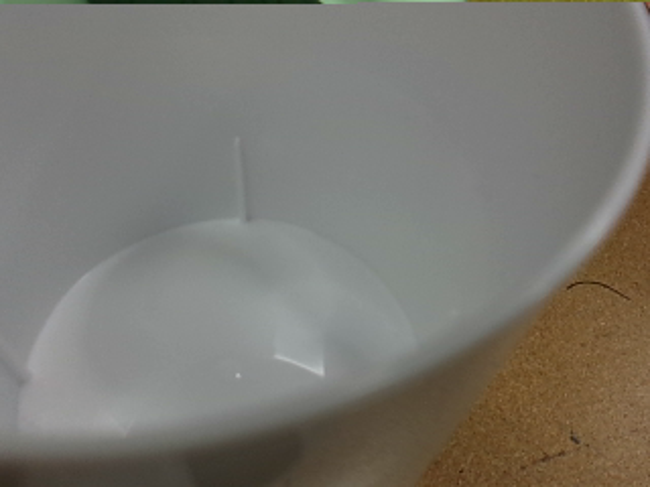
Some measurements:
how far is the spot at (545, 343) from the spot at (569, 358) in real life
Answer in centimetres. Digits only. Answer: 1.6
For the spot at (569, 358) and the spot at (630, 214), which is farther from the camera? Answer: spot at (630, 214)
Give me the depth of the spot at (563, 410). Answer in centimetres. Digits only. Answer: 35.5
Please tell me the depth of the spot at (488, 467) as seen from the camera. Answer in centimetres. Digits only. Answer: 33.3
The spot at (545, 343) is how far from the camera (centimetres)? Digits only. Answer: 38.5
